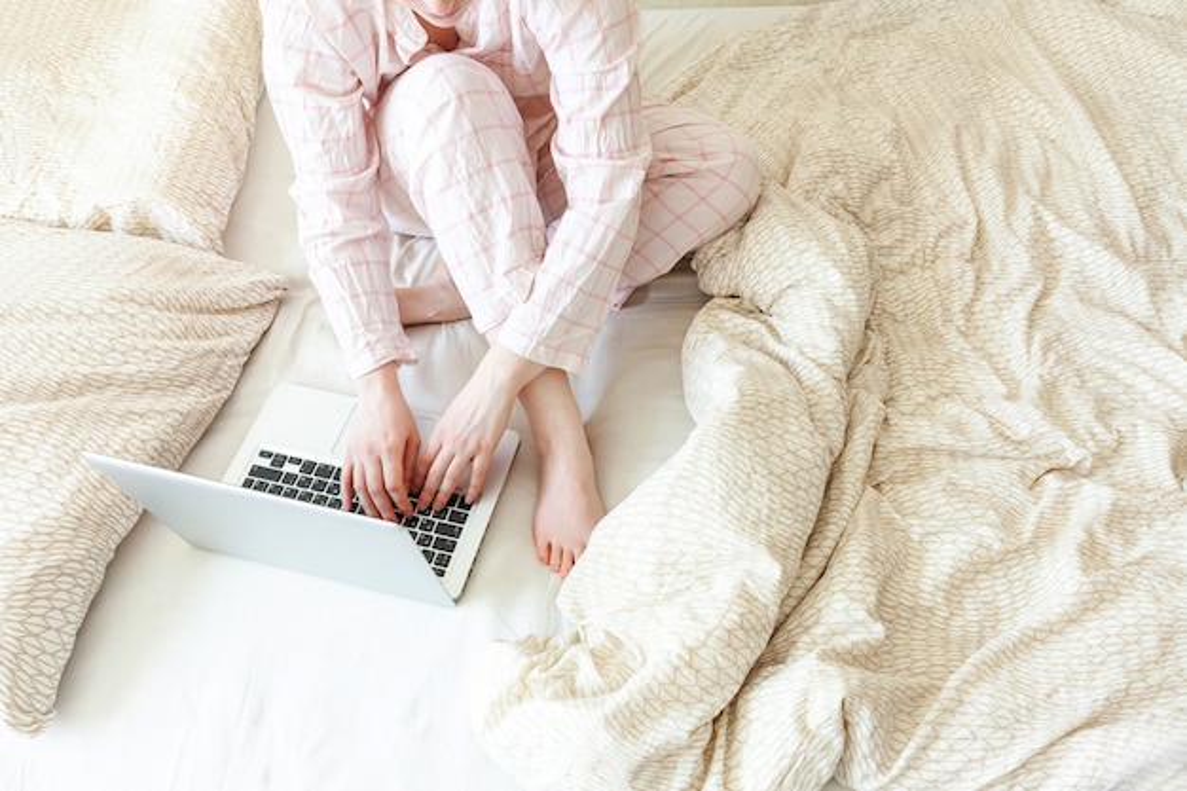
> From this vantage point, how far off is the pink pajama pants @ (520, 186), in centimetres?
approximately 133 centimetres
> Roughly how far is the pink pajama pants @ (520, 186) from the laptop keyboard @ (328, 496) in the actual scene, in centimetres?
approximately 33 centimetres
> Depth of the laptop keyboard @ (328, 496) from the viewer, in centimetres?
approximately 134 centimetres
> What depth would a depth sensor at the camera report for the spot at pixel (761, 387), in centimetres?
approximately 131 centimetres
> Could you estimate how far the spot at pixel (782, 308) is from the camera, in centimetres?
approximately 142 centimetres
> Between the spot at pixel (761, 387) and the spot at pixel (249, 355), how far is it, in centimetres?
approximately 53 centimetres
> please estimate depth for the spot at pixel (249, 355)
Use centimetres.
approximately 150 centimetres
